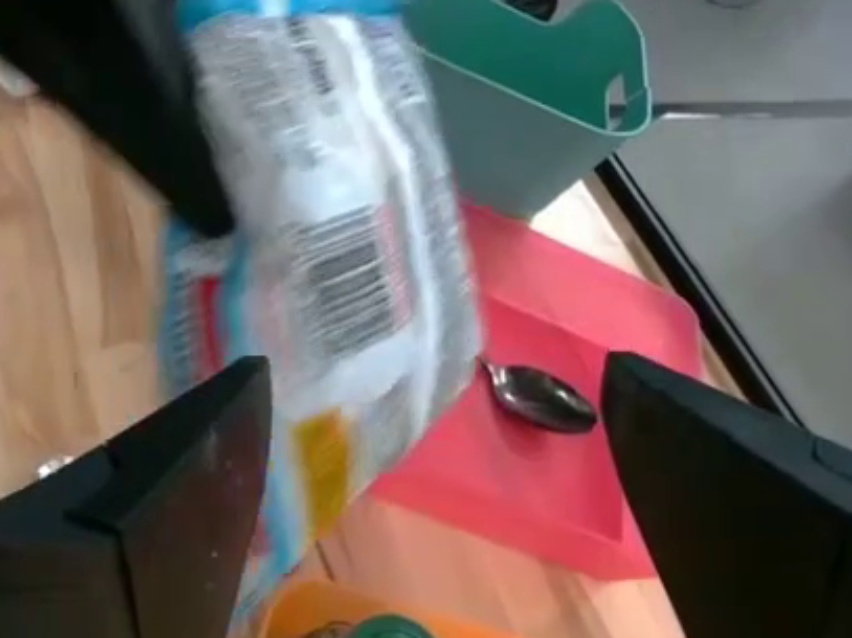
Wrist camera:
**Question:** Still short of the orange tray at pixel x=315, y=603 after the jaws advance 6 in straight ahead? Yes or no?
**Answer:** no

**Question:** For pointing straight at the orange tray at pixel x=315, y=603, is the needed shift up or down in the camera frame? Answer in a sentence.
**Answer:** To point straight at the orange tray at pixel x=315, y=603, the robot's hand shifts in its camera picture down.

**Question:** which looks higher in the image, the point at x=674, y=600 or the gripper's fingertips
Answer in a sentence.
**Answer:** In the image, the gripper's fingertips appear higher than the point at x=674, y=600.

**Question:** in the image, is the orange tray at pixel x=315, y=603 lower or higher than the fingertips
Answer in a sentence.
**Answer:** In the image, the orange tray at pixel x=315, y=603 appears lower than the fingertips.

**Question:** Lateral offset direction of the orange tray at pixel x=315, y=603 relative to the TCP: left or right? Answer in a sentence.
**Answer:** With respect to the fingers, the orange tray at pixel x=315, y=603 is located on the left.

